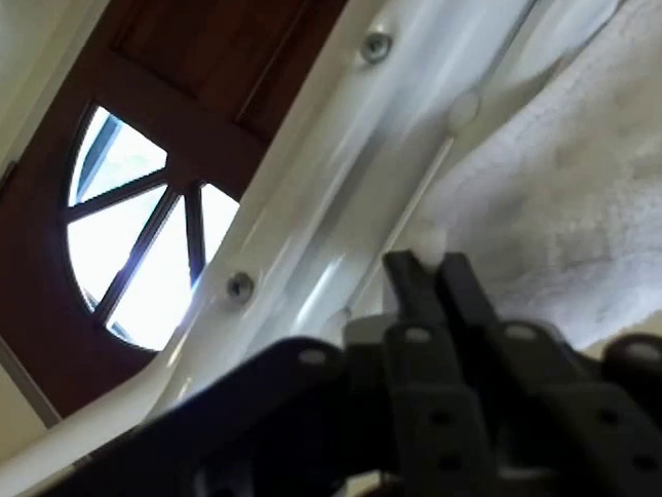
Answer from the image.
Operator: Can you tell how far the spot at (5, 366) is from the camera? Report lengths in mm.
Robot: Relative to the camera, the spot at (5, 366) sits at a depth of 1387 mm.
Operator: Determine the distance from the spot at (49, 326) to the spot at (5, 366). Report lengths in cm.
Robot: Taking depth into account, the spot at (49, 326) and the spot at (5, 366) are 10.9 cm apart.
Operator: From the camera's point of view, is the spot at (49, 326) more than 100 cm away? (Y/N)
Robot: Y.
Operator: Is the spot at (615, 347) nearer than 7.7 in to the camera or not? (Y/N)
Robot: Y.
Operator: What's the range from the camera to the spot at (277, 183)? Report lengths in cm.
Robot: The spot at (277, 183) has a depth from the camera of 22.4 cm.
